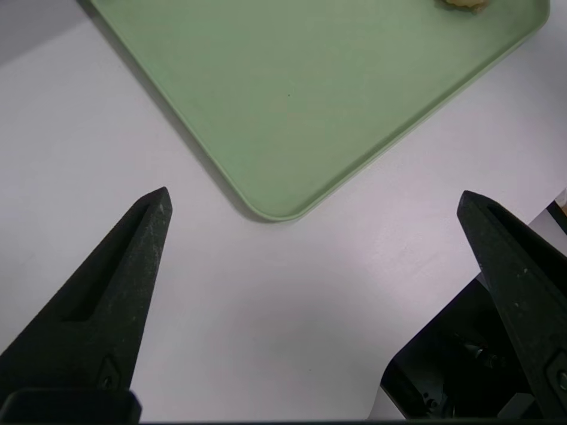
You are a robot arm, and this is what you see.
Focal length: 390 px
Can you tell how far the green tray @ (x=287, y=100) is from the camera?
12.9 inches from the camera.

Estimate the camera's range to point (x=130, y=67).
12.1 inches.

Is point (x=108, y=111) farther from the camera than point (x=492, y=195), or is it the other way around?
Point (x=492, y=195), I'd say.

